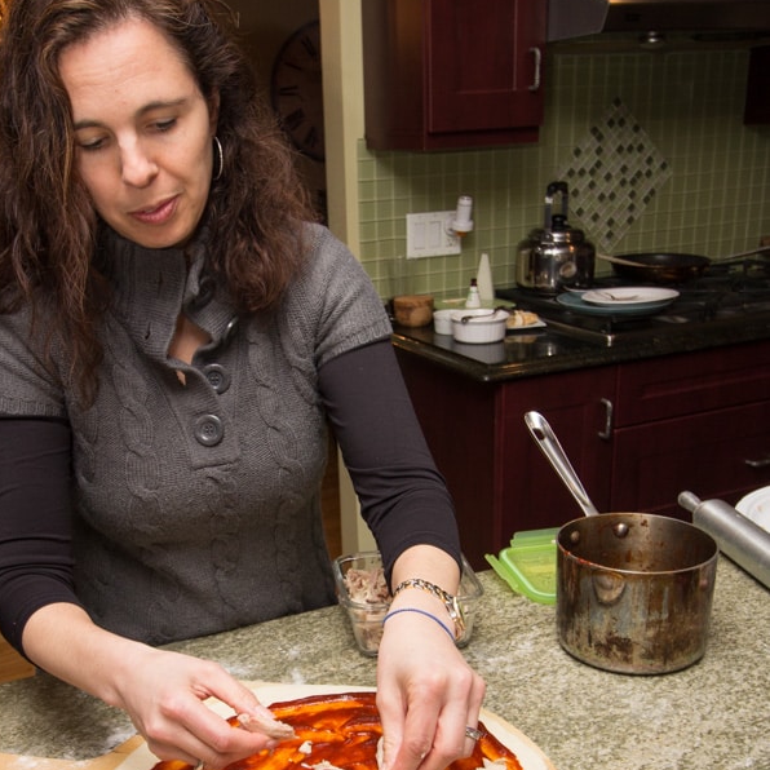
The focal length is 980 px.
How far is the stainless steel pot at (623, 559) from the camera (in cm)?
98.5
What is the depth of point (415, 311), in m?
2.48
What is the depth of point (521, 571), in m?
1.21
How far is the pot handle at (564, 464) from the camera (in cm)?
109.7
